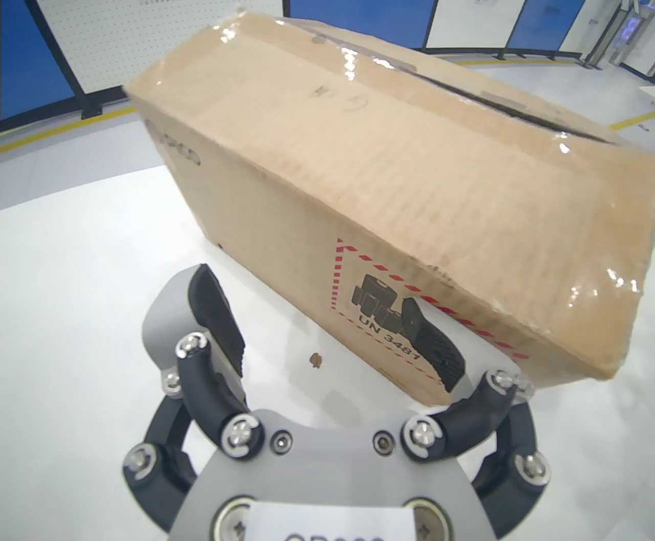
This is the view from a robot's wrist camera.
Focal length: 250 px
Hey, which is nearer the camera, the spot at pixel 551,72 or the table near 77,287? The closer one is the table near 77,287.
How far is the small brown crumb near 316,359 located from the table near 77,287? 27.1 centimeters or so.
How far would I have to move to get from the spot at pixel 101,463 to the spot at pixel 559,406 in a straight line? About 39.9 centimeters.
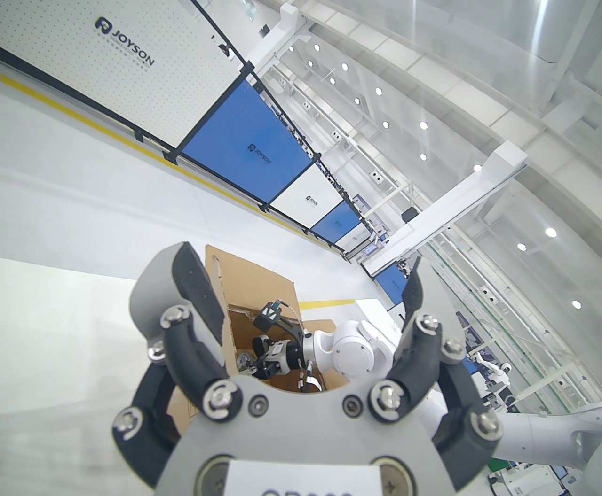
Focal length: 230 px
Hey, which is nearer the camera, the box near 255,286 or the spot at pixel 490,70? The closer one is the box near 255,286.
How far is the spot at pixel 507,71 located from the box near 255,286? 634.3 centimeters or so.
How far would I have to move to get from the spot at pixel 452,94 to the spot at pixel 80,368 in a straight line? About 702.7 centimeters.
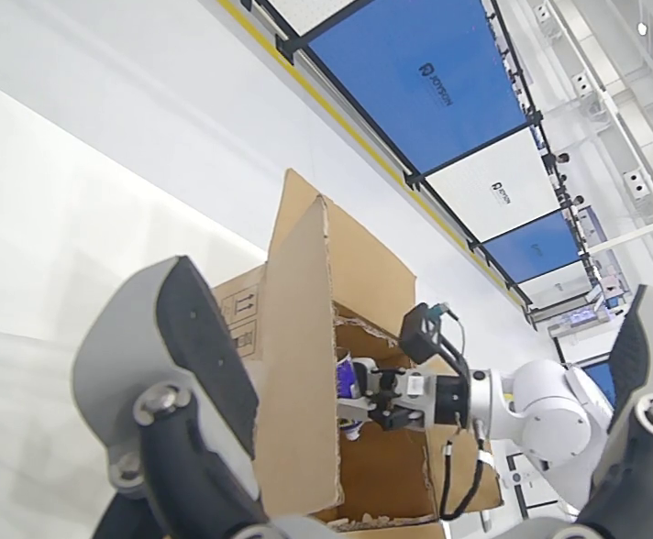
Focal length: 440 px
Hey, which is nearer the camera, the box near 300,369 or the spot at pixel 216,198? The closer one is the box near 300,369.
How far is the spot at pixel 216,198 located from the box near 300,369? 141.3 centimeters or so.
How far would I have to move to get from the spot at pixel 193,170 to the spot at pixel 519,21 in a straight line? About 714.8 centimeters.
